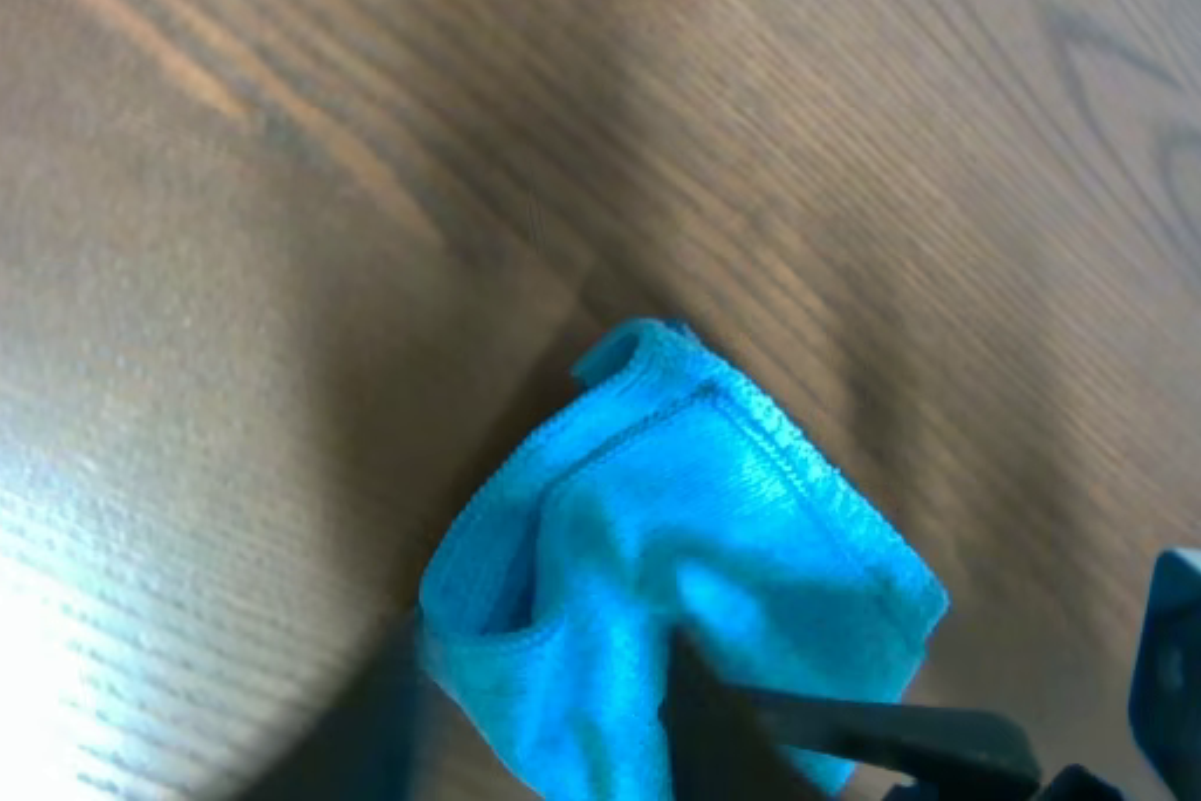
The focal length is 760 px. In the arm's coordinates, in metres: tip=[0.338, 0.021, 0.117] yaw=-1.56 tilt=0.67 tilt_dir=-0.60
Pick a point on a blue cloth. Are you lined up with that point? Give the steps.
Blue cloth: pixel (663, 516)
Where the gripper would land if lowered straight down: (334, 531)
Error right in the picture ≈ 0.084 m
Error up in the picture ≈ 0.005 m
Picture right, in the arm's axes = (cos(yaw), sin(yaw)) = (cos(-1.56), sin(-1.56)) = (0.011, -1.000)
Picture up, in the arm's axes = (-sin(yaw), cos(yaw)) = (1.000, 0.011)
Move = error right × picture right + error up × picture up = 0.084 × (0.011, -1.000) + 0.005 × (1.000, 0.011) = (0.006, -0.084) m
Goal = tip + move = (0.338, 0.021) + (0.006, -0.084) = (0.344, -0.063) m
Distance to move = √(0.006² + (-0.084)²) = 0.084 m
Lined up (within 0.02 m)? 0.084 ≥ 0.02, so no
